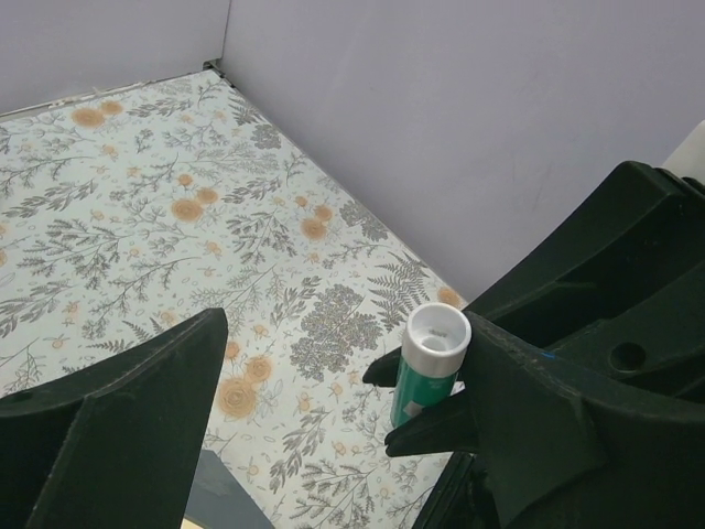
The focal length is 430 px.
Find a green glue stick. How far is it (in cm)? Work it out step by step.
Position in the image: (438, 333)
Endpoints: (401, 359), (455, 377)
Size in pixels = sqrt((455 - 401)^2 + (377 - 359)^2) = 57 px
Actual size ≈ 1.7 cm
Depth = focal length * actual size / size in pixels = 430 * 1.7 / 57 = 12.8 cm
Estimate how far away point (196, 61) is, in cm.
77.0
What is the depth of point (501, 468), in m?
0.106
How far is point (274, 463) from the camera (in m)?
0.451
